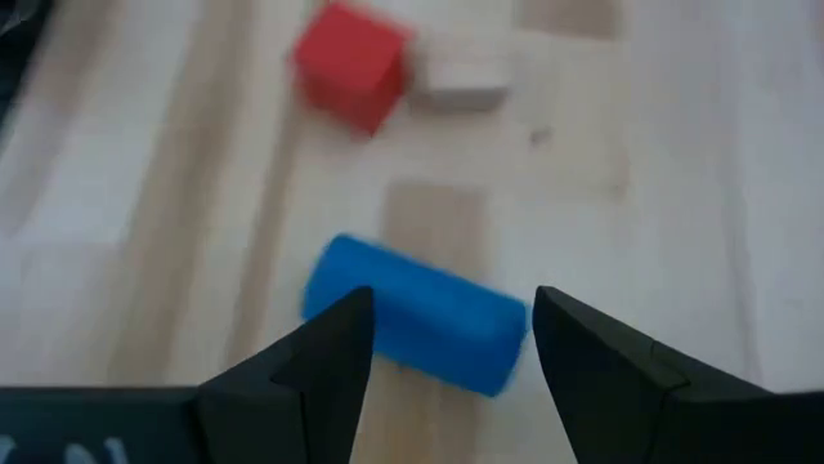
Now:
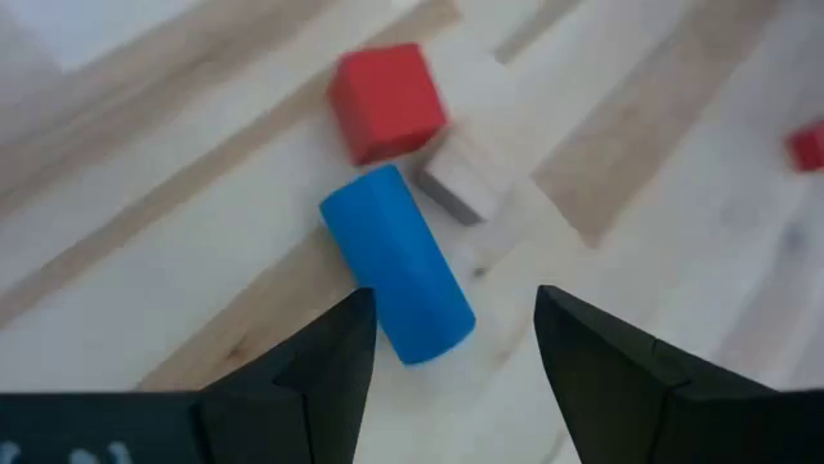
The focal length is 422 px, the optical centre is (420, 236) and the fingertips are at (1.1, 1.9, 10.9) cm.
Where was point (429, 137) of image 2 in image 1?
[401, 65]
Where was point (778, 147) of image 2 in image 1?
out of view
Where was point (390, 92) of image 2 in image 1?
[346, 50]
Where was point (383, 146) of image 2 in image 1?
[374, 99]
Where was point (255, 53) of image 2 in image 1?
[234, 115]
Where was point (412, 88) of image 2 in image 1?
[360, 34]
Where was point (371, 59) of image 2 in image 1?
[313, 37]
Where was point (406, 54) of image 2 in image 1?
[334, 15]
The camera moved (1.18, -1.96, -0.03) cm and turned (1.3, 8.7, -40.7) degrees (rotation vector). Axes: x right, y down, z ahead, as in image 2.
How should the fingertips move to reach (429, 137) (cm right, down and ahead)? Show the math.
Match in image 1: (401, 65)
Lens distortion: small
With the camera's turn undone = (401, 65) rotated by (-1.3, -8.7, 40.7) degrees = (454, 83)
Parallax in y = 83 - 137 = -54 px
Pixels from centre = 83 - 236 = -153 px
Depth = (focal length × move down - pixels from centre × move ahead) / parallax = (422 × (-1.96) - (-153) × (-0.03)) / (-54) = (-827.12 - 4.59) / (-54) = -831.71 / (-54) = 15.4 cm
Right of the camera = (x - centre x) × depth / focal length = (429 - 420) × 15.4 / 422 = 0.3 cm
Down from the camera = (y - centre y) × depth / focal length = (137 - 236) × 15.4 / 422 = -3.6 cm
Offset = (right, down, depth) - fingertips = (0.3, -3.6, 15.4) - (1.1, 1.9, 10.9) = (-0.8, -5.5, 4.5) cm
If I closed now, would that point be between the fingertips? no
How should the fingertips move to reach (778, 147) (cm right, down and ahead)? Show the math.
Match in image 1: out of view, so can't triangulate
Estimated depth ≈ 24.8 cm
Right of the camera ≈ 21.3 cm
Down from the camera ≈ -5.3 cm
Offset = (right, down, depth) - fingertips = (21.3, -5.3, 24.8) - (1.1, 1.9, 10.9) = (20.2, -7.2, 13.9) cm
If I closed now, would that point be between the fingertips? no
